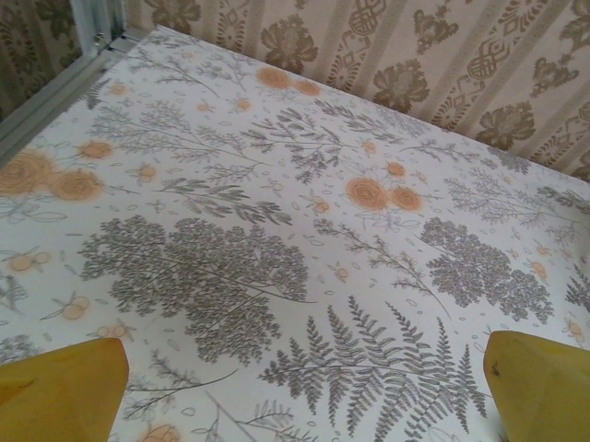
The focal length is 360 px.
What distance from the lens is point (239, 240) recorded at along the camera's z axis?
27.5 cm

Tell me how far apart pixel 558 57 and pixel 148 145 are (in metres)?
0.416

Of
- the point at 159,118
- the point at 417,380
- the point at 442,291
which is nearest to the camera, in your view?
the point at 417,380

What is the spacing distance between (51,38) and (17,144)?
148 mm

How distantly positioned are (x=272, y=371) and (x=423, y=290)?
0.462ft

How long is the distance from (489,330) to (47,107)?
0.439m

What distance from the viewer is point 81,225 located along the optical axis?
0.817ft

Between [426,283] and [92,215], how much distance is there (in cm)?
26.2

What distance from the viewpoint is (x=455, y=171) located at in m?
0.397

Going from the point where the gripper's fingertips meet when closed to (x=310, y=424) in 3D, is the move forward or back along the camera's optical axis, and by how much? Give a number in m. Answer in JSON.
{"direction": "forward", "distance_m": 0.119}

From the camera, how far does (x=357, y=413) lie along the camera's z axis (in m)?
0.223

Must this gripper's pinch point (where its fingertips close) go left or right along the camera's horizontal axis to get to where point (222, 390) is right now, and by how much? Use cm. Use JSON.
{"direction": "left", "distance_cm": 4.6}

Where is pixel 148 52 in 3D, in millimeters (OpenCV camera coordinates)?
(-160, -182, 383)

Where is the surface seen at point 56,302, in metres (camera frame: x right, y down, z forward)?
(-0.147, 0.049, 0.216)

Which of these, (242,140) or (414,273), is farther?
(242,140)

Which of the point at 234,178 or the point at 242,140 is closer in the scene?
the point at 234,178

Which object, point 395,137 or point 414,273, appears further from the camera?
point 395,137

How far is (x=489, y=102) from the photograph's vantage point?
421 mm

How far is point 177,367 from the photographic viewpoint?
0.696 feet

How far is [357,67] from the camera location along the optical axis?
0.423m

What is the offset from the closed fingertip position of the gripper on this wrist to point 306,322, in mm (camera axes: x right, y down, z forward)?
(4, 36, 156)

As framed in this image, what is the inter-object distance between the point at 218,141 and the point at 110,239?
5.24 inches

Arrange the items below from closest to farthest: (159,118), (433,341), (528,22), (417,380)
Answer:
(417,380)
(433,341)
(159,118)
(528,22)

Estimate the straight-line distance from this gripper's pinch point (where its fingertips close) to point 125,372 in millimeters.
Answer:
49

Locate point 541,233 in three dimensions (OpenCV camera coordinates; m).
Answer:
(0.255, 0.012, 0.372)

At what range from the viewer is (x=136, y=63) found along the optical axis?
0.367 metres

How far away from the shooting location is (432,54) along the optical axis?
393mm
